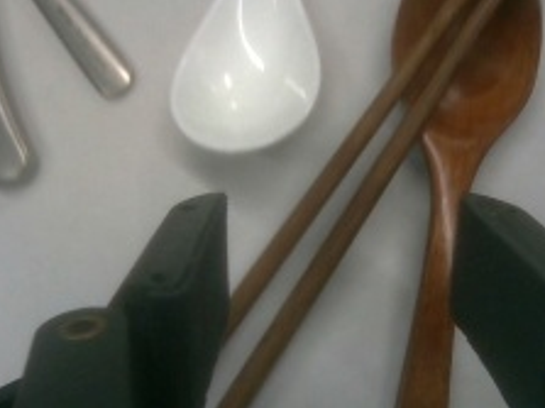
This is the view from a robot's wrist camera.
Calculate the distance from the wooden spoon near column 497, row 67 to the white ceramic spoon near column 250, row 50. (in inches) 2.8
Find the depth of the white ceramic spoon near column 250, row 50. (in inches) 6.1
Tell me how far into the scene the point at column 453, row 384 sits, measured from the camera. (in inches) 5.5
